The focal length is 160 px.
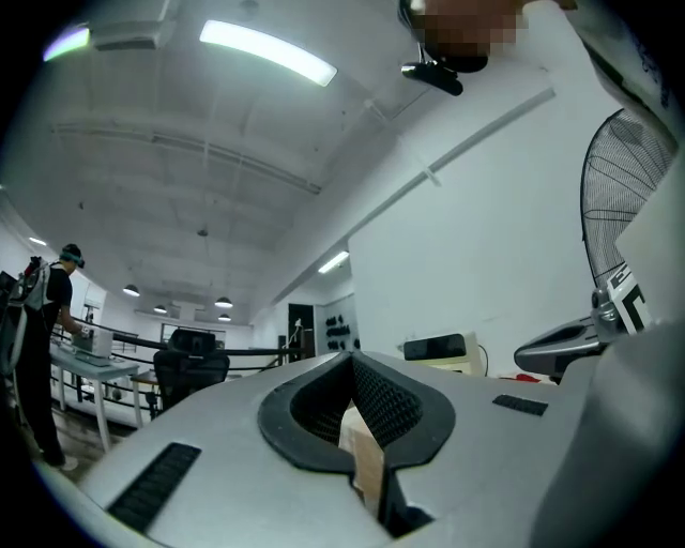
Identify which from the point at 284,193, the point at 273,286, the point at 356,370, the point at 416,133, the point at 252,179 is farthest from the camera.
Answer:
the point at 273,286

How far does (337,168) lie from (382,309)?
2.076 meters

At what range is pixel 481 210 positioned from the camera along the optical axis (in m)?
0.736

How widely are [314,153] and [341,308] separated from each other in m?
3.506

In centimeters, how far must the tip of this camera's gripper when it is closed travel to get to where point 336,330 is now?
440.6

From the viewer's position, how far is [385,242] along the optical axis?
129.0 cm

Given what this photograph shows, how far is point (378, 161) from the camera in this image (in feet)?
4.790

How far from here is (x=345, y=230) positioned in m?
1.689

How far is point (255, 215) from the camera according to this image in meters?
2.844

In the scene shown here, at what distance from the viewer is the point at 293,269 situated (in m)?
2.675

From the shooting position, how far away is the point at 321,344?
4345 mm

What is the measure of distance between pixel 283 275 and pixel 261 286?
2.008 metres

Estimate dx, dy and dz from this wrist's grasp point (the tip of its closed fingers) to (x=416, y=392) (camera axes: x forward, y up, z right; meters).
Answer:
(-0.054, 0.003, 0.022)

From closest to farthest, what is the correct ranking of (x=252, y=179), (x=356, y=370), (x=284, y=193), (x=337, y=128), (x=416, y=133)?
(x=356, y=370), (x=416, y=133), (x=337, y=128), (x=252, y=179), (x=284, y=193)

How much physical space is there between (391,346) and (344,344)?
3180 millimetres

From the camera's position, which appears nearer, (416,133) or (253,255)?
(416,133)

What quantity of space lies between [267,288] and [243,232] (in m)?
1.554

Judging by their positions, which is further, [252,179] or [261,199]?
[261,199]

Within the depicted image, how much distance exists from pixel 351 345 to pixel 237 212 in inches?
151.10

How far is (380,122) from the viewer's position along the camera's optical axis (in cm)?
142.8

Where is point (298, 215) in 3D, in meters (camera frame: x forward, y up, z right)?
(3.050, 1.121, -0.963)

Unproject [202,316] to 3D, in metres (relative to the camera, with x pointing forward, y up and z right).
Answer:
(4.367, -1.529, -4.925)

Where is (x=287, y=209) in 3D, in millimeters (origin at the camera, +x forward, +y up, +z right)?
(2882, 1202, -1132)

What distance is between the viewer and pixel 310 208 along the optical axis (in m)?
2.599

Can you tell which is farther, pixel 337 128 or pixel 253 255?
pixel 253 255

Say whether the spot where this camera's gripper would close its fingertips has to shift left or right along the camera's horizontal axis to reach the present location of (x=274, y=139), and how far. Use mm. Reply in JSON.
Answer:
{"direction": "left", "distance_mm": 936}

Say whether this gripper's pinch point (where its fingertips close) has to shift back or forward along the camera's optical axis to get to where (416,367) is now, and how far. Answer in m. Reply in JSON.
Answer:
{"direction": "back", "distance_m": 0.032}
